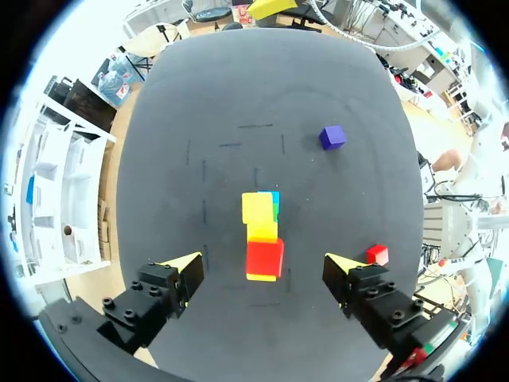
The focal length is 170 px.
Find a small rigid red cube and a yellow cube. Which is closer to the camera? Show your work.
Small rigid red cube: pixel (377, 254), depth ≈ 21.5 cm
Yellow cube: pixel (257, 203), depth ≈ 16.6 cm
Comparison: 16.6 < 21.5
Closer to the camera: yellow cube
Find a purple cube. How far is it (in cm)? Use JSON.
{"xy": [332, 138], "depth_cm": 23.4}
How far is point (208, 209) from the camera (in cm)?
25.4
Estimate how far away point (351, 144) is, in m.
0.266
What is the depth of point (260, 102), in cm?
27.5
